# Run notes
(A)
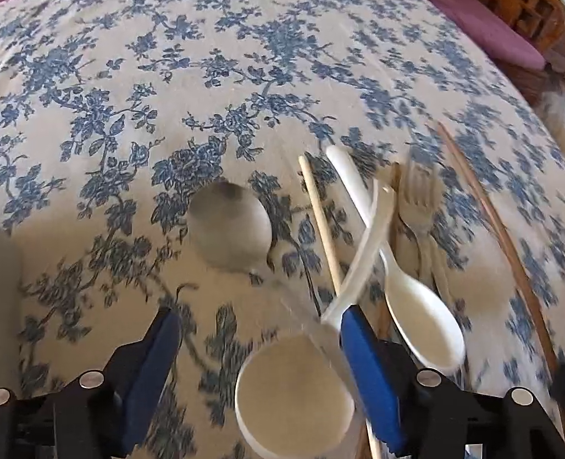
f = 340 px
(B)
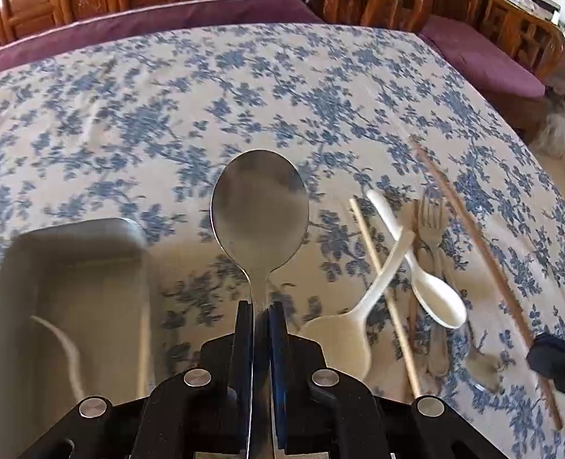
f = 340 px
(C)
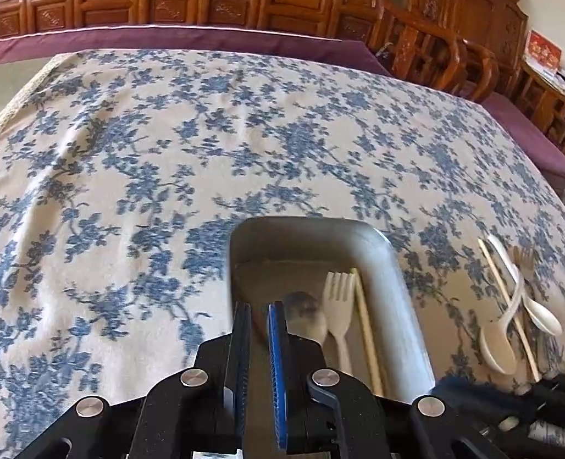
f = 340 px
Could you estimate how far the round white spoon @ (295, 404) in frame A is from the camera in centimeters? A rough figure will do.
13

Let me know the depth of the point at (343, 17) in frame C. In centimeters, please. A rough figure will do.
110

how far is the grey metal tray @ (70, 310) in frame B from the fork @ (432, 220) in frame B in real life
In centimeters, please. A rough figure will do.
34

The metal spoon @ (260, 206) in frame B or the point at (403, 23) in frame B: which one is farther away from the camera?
point at (403, 23) in frame B

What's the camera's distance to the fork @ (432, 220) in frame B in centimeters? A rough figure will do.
32

